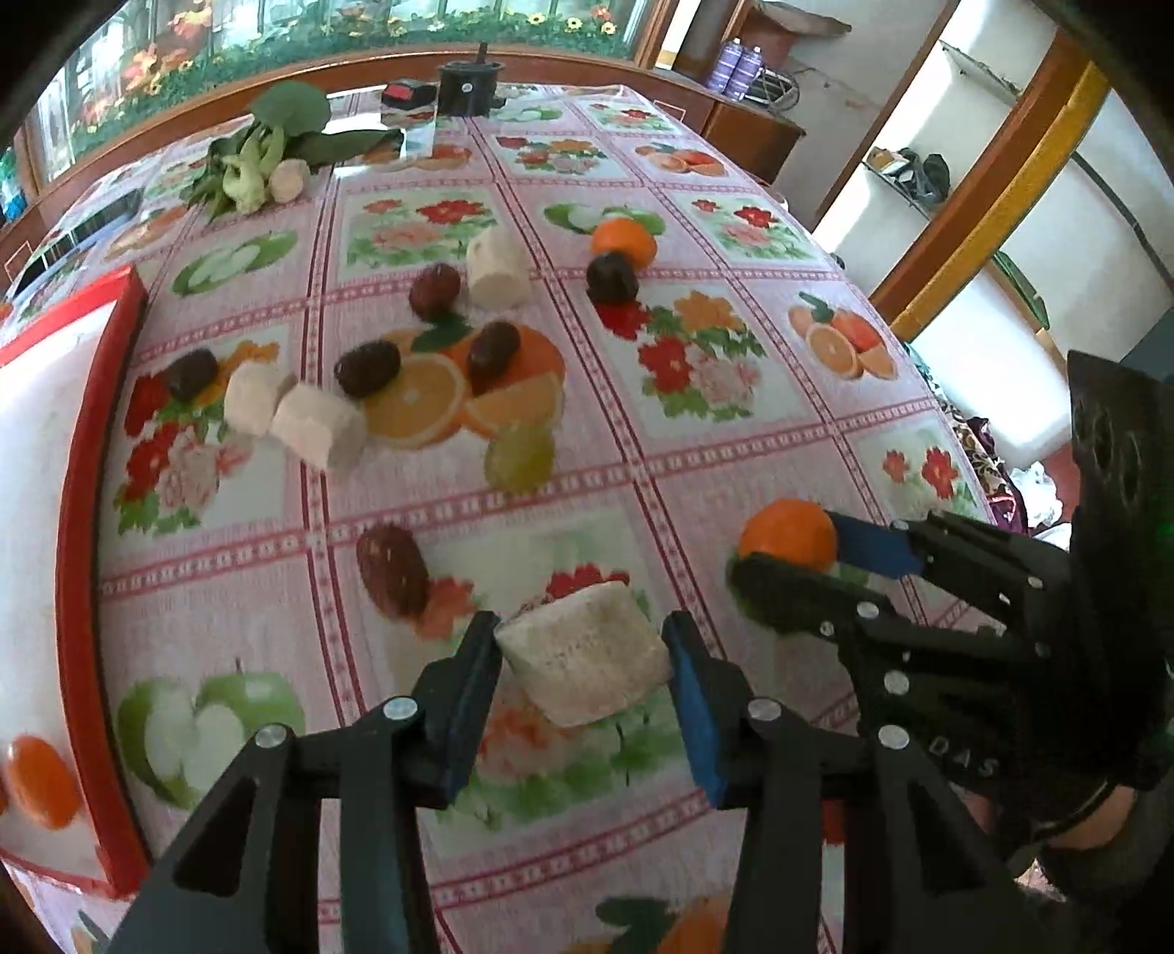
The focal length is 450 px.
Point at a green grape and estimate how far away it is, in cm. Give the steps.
Location: (519, 457)
Opposite edges: (519, 423), (519, 494)
Size in the image = 494 − 423 = 71 px
Actual size ≈ 2.4 cm
Depth = focal length × actual size ÷ size in the image = 450 × 2.4 ÷ 71 = 15.2 cm
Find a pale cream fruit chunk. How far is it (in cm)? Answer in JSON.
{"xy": [585, 665], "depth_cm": 9.4}
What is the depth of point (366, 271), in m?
0.19
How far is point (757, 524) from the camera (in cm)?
14.6
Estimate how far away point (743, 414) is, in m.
0.20
